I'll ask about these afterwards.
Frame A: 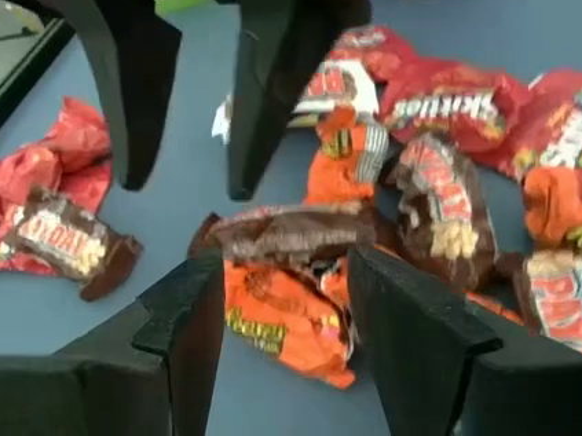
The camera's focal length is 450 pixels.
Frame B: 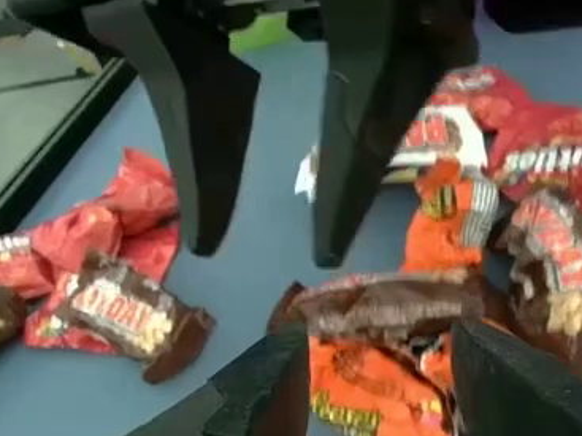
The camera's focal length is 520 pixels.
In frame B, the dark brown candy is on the left.
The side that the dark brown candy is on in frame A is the left.
